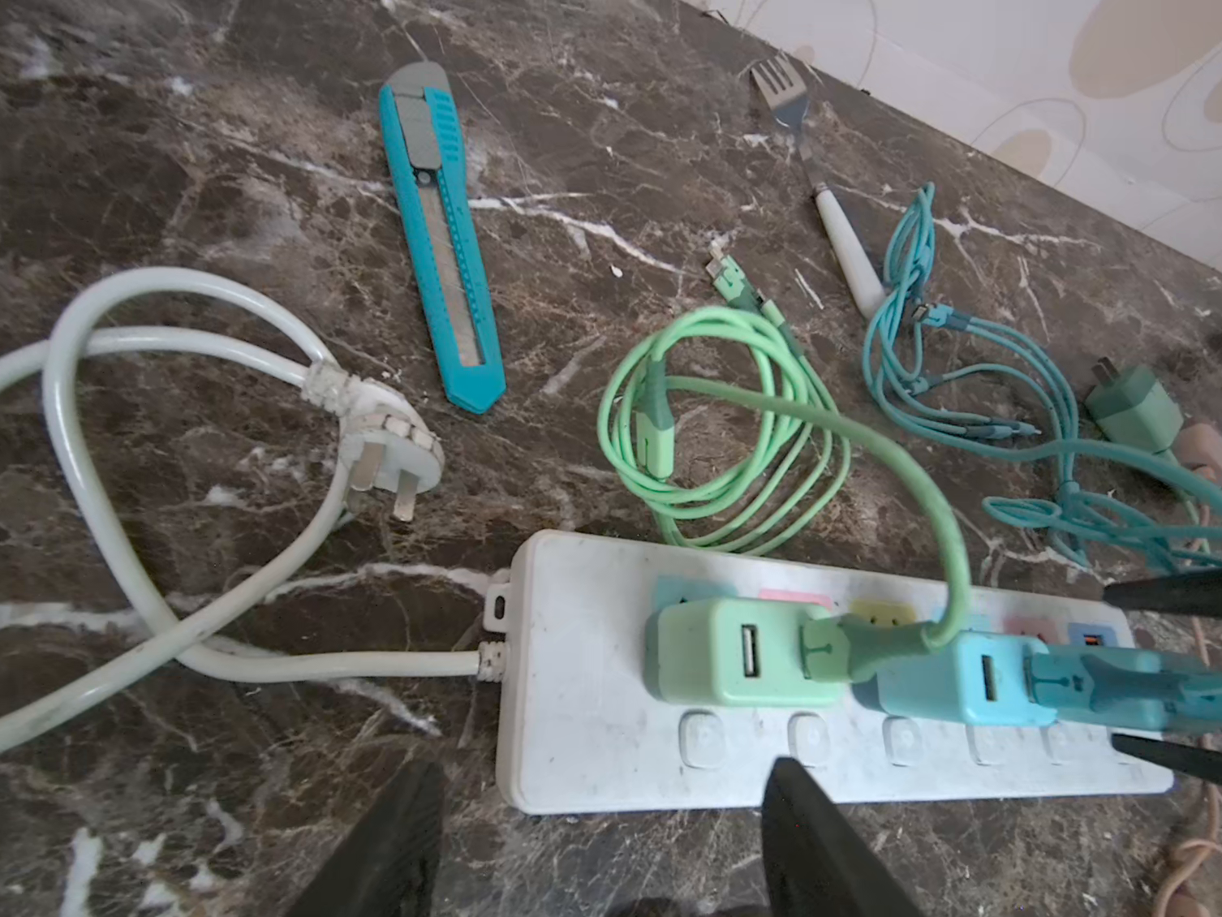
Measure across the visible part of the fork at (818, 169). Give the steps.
True span ≈ 17.1 cm
Endpoints: (768, 59), (880, 305)
Span in the image = √((880 - 768)² + (305 - 59)²) = 270 px
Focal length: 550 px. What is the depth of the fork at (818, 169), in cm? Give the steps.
Distance = focal length · true span / span in the image = 550 · 17.1 / 270 = 34.8 cm
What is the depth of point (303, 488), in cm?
18.6
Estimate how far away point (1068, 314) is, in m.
0.40
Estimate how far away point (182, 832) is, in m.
0.15
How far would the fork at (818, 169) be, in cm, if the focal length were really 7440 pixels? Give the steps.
Distance = focal length · true span / span in the image = 7440 · 17.1 / 270 = 471.2 cm
